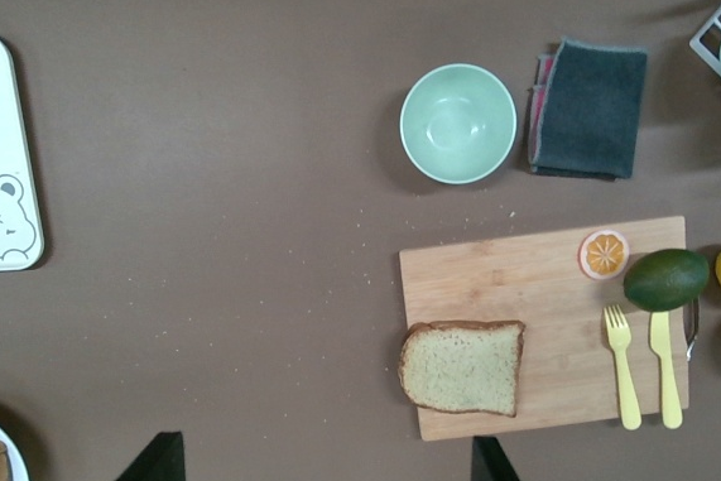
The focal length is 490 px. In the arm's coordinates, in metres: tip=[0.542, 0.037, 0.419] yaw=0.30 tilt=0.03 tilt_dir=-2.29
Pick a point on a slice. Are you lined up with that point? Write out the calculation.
Slice: pixel (460, 365)
Going straight down, the gripper lands at: (360, 273)
Offset right in the picture ≈ 0.115 m
Offset up in the picture ≈ -0.106 m
Picture right, in the arm's axes = (cos(yaw), sin(yaw)) = (cos(0.30), sin(0.30)) = (0.955, 0.296)
Picture up, in the arm's axes = (-sin(yaw), cos(yaw)) = (-0.296, 0.955)
Move = offset right × picture right + offset up × picture up = 0.115 × (0.955, 0.296) + (-0.106) × (-0.296, 0.955) = (0.141, -0.067) m
New position = tip + move = (0.542, 0.037) + (0.141, -0.067) = (0.683, -0.030) m
Distance to move = √(0.141² + (-0.067)²) = 0.156 m
Lined up (within 0.02 m)? 0.156 ≥ 0.02, so no
